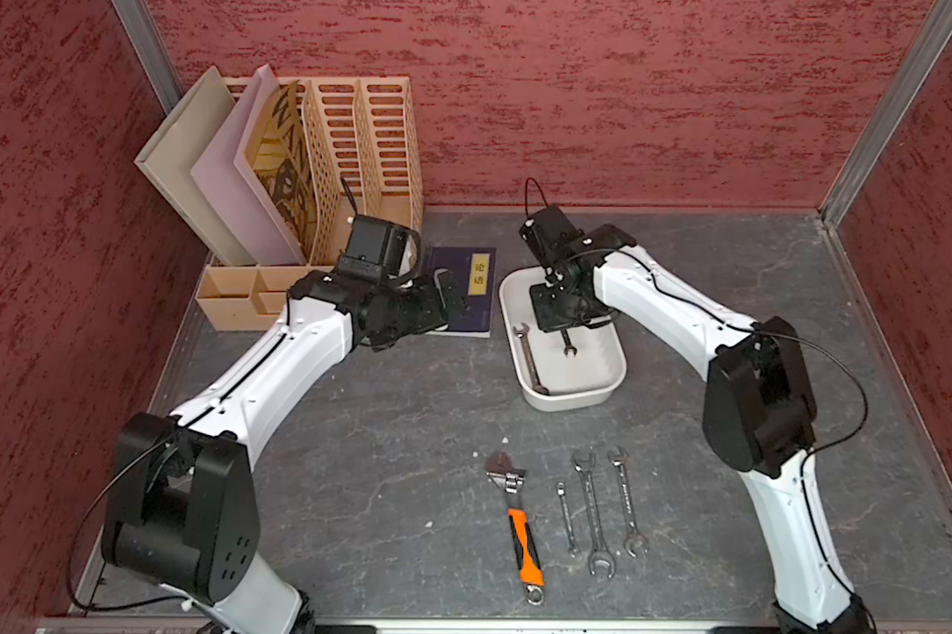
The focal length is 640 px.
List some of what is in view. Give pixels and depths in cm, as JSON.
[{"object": "small silver combination wrench", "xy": [574, 547], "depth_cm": 84.1}, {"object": "orange handled adjustable wrench", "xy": [502, 472], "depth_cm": 89.4}, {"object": "medium silver combination wrench", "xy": [636, 541], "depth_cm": 84.4}, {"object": "large silver combination wrench", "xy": [603, 564], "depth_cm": 82.4}, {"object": "yellow patterned book", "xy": [282, 160], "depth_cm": 101.8}]
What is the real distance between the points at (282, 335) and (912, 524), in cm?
86.4
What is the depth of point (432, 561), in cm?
83.1
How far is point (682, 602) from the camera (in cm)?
80.3
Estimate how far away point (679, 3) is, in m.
0.944
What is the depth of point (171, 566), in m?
0.451
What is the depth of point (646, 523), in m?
0.862
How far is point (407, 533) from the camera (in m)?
0.851
